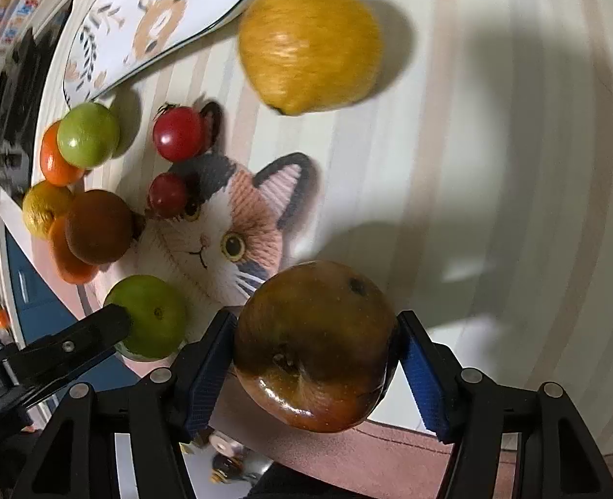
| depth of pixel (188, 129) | 5.0 inches |
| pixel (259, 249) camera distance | 5.5 inches |
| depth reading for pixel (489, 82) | 3.5 inches |
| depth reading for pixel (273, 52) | 3.1 inches |
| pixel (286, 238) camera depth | 5.3 inches |
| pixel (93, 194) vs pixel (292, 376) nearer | pixel (292, 376) |
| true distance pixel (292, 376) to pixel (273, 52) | 3.9 inches |
